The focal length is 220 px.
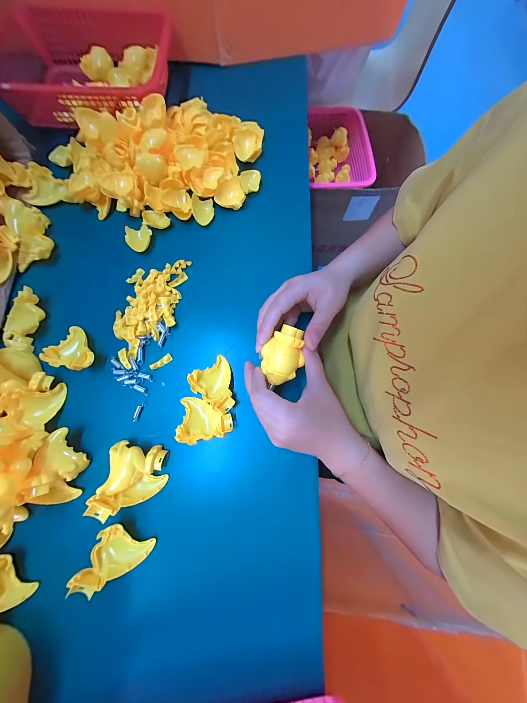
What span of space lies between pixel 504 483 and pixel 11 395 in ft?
1.536

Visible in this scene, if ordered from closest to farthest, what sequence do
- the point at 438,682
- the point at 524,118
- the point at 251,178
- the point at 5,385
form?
the point at 524,118
the point at 5,385
the point at 251,178
the point at 438,682

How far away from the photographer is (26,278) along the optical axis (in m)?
0.335

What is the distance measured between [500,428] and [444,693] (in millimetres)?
895

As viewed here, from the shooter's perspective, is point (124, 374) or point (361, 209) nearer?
point (124, 374)

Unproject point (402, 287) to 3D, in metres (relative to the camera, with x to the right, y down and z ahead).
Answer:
(0.137, -0.064, 0.220)

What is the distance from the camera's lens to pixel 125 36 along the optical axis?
393 mm

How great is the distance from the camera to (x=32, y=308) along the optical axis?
1.033 ft

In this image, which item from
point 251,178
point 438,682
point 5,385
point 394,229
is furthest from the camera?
point 438,682

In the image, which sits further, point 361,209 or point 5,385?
point 361,209

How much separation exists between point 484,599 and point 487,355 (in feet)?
0.800

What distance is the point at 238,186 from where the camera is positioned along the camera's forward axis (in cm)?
35.2

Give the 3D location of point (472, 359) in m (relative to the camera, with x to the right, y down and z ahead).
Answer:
(0.159, 0.006, 0.169)

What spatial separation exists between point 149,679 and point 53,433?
10.98 inches

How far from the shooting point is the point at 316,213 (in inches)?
32.04

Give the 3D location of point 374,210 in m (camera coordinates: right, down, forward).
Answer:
(0.403, -0.513, 0.811)

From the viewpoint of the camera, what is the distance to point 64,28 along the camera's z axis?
0.384 meters

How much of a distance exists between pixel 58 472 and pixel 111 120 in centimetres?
49.0

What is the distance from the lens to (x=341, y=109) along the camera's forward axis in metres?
0.801

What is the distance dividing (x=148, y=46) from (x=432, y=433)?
751 millimetres

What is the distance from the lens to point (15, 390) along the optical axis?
262 millimetres

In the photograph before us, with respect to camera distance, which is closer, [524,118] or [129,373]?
[524,118]

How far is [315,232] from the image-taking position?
2.963ft
